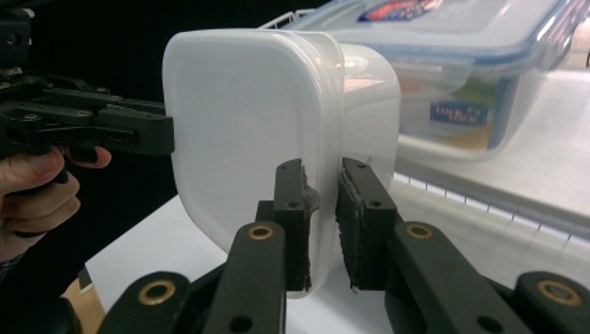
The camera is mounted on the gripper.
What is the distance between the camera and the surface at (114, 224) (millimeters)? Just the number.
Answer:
1126
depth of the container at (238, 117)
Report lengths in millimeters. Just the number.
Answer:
148
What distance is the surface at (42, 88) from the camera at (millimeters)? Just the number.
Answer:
193
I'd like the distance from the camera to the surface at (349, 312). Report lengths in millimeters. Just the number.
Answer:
330
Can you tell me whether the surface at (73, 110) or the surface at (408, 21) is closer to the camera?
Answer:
surface at (73, 110)
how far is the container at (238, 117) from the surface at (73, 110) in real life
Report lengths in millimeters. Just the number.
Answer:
98
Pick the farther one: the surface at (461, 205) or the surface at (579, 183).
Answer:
surface at (461, 205)
